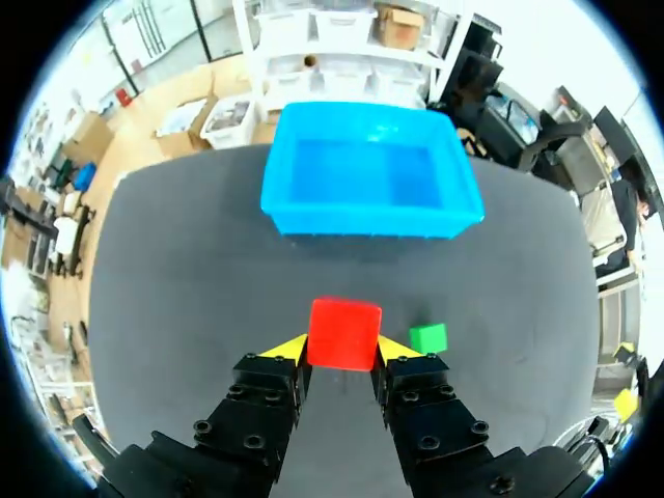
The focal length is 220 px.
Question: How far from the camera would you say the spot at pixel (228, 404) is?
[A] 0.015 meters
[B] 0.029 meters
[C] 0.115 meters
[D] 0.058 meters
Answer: [D] 0.058 meters

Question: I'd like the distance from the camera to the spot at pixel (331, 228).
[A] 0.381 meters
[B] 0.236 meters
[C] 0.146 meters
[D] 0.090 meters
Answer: [B] 0.236 meters

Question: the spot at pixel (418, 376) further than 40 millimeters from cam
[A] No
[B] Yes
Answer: [B] Yes

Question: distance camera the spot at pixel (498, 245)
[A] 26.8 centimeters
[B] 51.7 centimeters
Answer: [A] 26.8 centimeters

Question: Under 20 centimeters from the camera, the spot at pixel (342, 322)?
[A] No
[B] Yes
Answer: [B] Yes

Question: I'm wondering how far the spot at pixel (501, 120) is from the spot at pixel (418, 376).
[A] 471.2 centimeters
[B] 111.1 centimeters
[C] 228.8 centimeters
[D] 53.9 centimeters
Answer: [B] 111.1 centimeters

